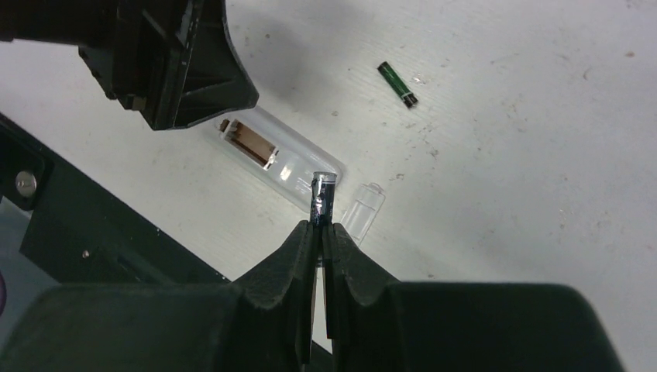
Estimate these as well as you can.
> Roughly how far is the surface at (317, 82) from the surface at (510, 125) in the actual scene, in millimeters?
Going straight from the surface at (317, 82) to the surface at (510, 125) covers 162mm.
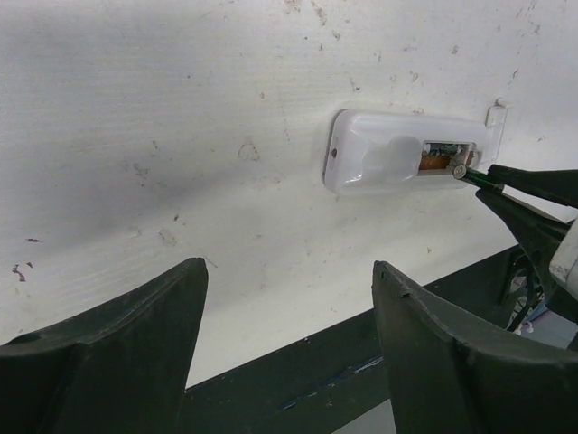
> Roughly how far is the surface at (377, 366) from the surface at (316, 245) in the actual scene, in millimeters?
Going straight from the surface at (377, 366) to the surface at (316, 245) covers 166mm.
